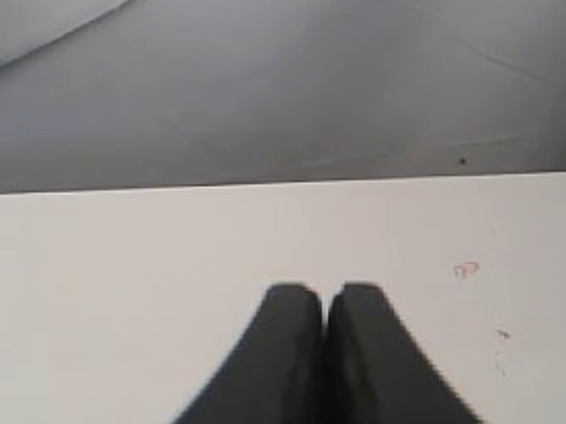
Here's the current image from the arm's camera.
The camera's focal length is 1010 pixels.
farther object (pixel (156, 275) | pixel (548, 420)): pixel (156, 275)
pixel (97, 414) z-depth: 51.1cm
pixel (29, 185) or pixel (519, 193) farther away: pixel (29, 185)
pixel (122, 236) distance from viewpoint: 67.6cm
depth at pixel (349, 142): 97.4cm
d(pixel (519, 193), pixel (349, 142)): 32.0cm
